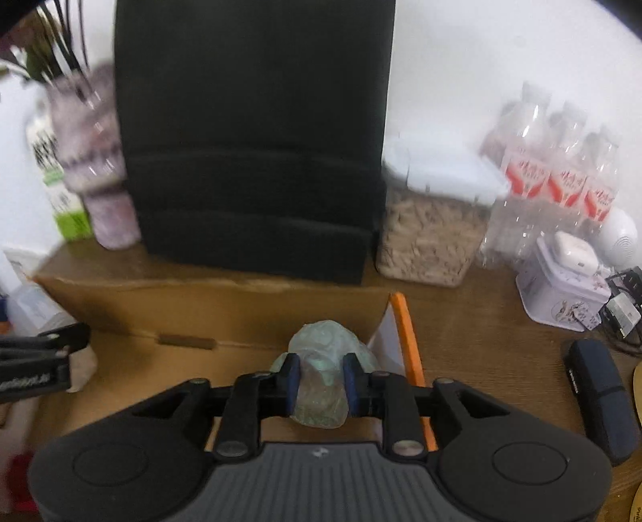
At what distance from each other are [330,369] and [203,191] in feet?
0.667

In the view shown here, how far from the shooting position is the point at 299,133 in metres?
0.198

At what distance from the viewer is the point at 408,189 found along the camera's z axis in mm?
217

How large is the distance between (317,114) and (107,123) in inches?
8.88

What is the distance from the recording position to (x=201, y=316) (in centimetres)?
20.5

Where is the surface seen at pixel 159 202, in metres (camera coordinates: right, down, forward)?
(-0.162, -0.087, 0.258)

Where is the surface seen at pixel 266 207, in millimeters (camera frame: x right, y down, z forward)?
(-48, -71, 249)

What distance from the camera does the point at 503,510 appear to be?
0.109ft

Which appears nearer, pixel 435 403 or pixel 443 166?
pixel 435 403

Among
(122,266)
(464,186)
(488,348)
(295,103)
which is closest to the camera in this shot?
(295,103)

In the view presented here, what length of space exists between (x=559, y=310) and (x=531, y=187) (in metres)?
0.130

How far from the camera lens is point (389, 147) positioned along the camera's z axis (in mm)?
242

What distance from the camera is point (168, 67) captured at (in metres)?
0.167

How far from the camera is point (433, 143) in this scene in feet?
0.897

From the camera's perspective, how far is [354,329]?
200 mm

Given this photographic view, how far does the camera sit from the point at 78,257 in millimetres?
308

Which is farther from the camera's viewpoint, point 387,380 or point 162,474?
point 387,380

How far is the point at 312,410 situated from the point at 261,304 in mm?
84

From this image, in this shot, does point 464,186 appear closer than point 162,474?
No

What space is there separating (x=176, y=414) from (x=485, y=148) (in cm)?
34.1

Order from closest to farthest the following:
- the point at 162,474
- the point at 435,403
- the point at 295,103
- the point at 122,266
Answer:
the point at 162,474, the point at 435,403, the point at 295,103, the point at 122,266

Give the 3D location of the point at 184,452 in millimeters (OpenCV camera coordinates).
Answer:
(-29, 34, 51)

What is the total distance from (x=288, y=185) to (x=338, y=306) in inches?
4.37
